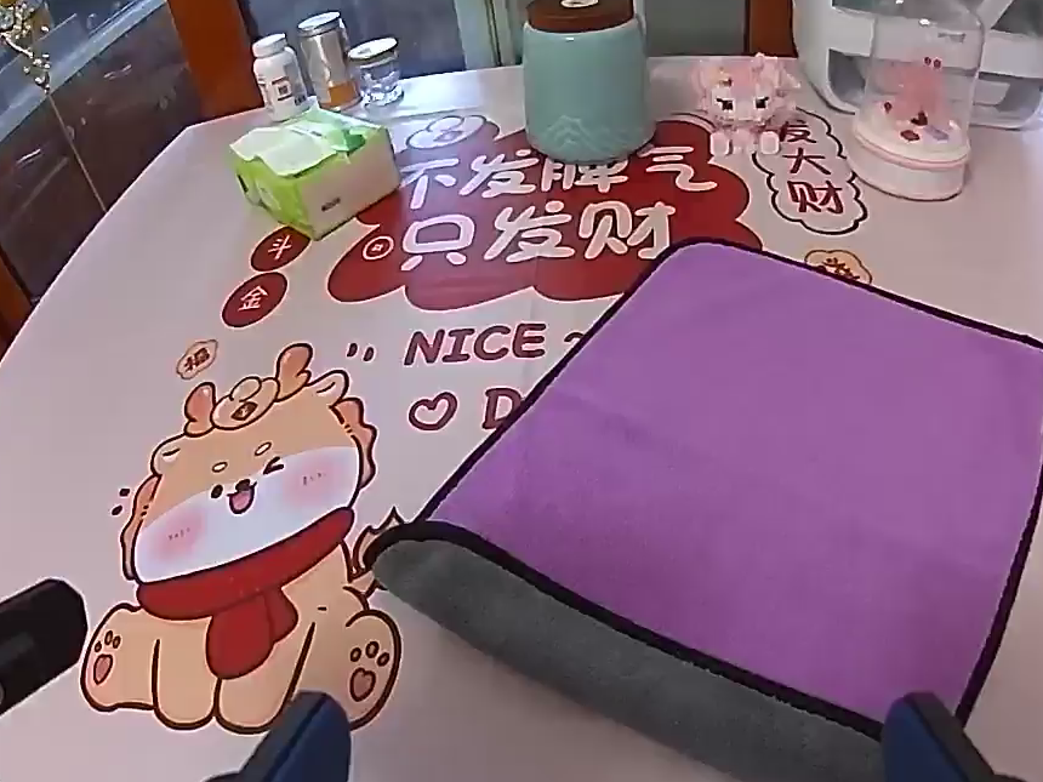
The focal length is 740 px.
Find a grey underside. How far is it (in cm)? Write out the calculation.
Location: (723, 723)
Edges: (625, 724), (659, 649)
Size in pixels = √((659 − 625)² + (724 − 649)²) = 82 px
Real size ≈ 3.7 cm
Depth = focal length × real size / size in pixels = 740 × 3.7 / 82 = 33.4 cm
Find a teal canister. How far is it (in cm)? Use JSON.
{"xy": [582, 39], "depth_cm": 49.9}
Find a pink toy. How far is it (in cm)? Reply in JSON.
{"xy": [744, 93], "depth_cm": 54.9}
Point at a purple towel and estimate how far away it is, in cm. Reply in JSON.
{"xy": [757, 515], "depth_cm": 37.7}
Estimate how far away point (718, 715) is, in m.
0.31
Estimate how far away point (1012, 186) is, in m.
0.56
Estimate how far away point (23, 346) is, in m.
0.54
